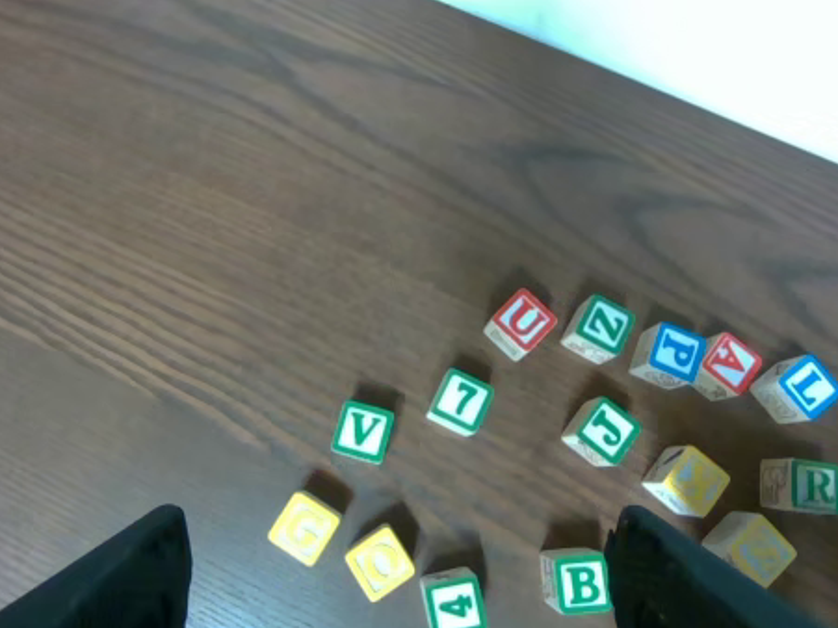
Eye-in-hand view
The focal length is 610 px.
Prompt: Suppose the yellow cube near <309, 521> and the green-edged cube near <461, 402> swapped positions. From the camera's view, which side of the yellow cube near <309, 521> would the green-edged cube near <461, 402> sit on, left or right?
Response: Left

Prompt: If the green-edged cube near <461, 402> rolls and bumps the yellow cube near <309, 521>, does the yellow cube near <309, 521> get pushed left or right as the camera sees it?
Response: Left

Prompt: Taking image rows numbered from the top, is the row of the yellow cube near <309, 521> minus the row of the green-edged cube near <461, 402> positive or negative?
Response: Positive

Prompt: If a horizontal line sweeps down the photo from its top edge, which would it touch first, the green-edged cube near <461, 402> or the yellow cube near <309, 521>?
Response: The green-edged cube

